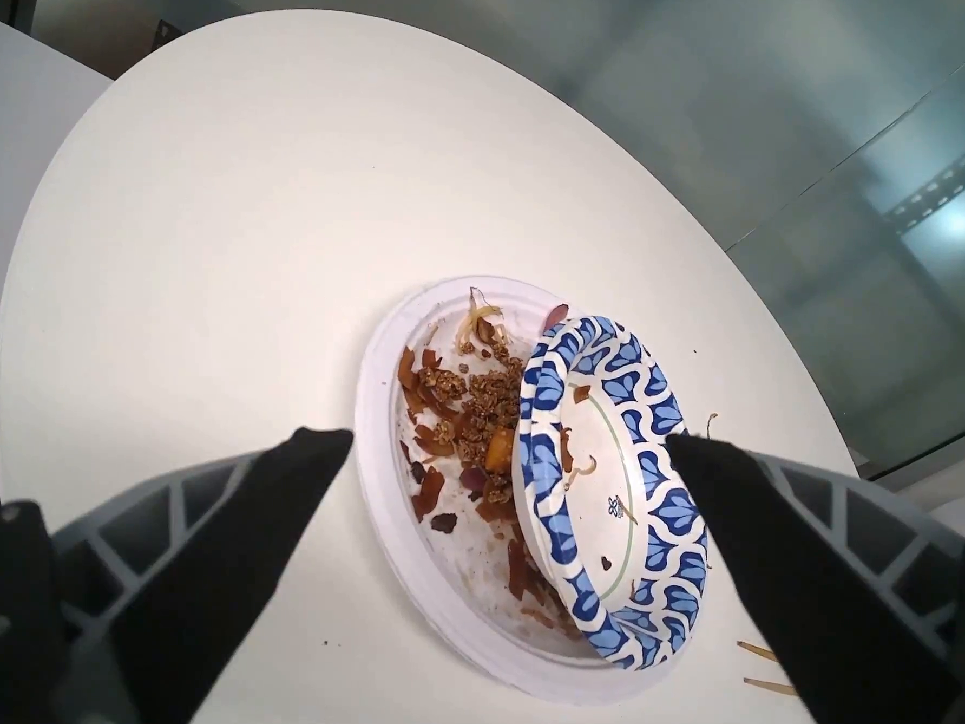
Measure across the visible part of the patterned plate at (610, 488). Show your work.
Actual span ≈ 16.8 cm
Opposite edges: (566, 318), (644, 669)
Apparent span = √((644 − 566)² + (669 − 318)²) = 360 px
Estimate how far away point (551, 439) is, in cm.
21.8
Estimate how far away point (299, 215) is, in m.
0.315
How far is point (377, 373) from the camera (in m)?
0.261
